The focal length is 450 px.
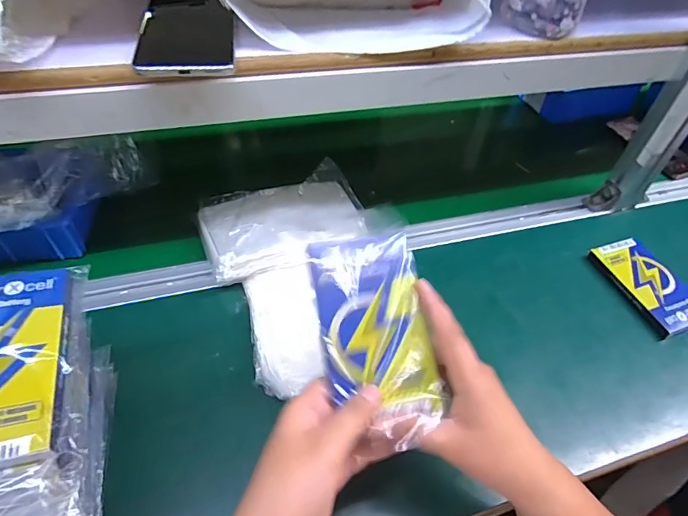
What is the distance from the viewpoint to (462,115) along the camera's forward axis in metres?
0.935

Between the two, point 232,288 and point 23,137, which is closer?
point 23,137

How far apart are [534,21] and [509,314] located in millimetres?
306

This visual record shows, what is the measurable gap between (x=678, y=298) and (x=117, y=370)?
617 mm

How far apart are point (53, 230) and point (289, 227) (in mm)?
247

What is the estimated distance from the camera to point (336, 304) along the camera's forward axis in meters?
0.322

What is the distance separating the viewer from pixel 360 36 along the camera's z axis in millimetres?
431

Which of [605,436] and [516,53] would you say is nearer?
[605,436]

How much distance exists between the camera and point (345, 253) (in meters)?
0.329

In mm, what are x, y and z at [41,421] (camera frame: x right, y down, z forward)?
(-176, 96, 269)

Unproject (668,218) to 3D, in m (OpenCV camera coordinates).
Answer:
(0.484, -0.058, 0.648)

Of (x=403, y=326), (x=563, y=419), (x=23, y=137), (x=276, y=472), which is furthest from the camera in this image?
(x=563, y=419)

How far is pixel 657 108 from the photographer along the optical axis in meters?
0.541

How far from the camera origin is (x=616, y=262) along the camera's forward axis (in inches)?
21.41

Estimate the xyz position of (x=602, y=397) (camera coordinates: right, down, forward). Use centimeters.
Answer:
(26.3, 14.2, 44.0)

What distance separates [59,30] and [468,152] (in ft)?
2.660

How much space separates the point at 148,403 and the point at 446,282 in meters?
0.344

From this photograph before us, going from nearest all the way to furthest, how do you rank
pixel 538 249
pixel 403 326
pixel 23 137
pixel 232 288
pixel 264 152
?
pixel 403 326 → pixel 23 137 → pixel 232 288 → pixel 538 249 → pixel 264 152

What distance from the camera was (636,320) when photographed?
1.668 feet

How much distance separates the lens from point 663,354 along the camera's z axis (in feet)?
1.579

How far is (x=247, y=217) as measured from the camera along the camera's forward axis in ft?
1.743

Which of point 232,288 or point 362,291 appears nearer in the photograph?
point 362,291

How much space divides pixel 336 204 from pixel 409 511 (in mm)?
359
